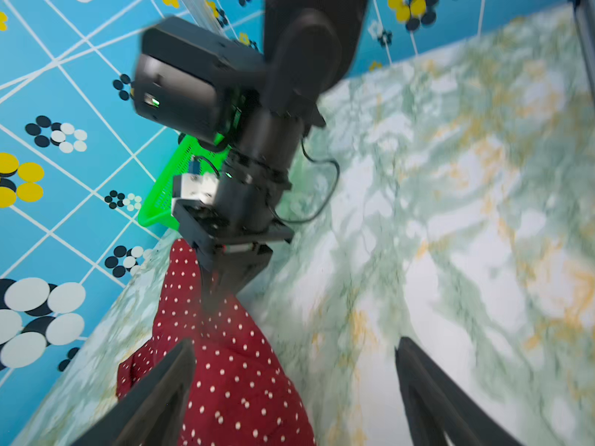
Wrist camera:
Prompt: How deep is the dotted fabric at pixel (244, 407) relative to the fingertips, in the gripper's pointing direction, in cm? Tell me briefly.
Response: About 4.7 centimetres, forward only.

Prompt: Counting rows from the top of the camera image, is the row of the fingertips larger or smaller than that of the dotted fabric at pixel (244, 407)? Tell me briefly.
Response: The row number is smaller for the fingertips.

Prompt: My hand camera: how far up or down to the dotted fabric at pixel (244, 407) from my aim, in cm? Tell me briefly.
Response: 12.9 centimetres down relative to the gripper axis.

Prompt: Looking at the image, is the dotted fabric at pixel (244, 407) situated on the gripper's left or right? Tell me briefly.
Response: Left, I think.

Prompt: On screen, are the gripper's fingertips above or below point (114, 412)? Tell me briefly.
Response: The gripper's fingertips appear above point (114, 412) in the photo.

